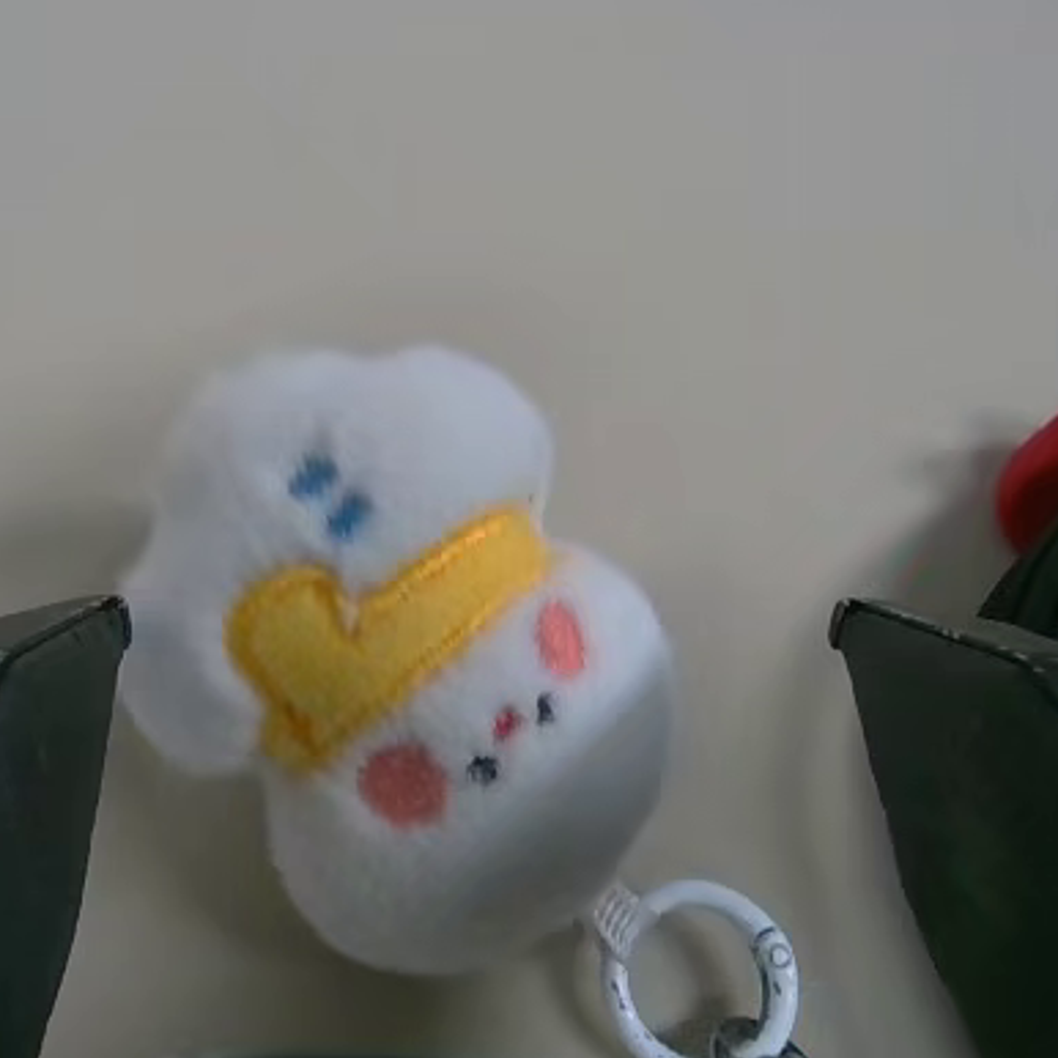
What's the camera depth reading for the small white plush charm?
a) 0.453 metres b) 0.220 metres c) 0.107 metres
c
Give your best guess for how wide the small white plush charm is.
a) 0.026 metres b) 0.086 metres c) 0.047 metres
c
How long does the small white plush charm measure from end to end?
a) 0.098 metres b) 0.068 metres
b
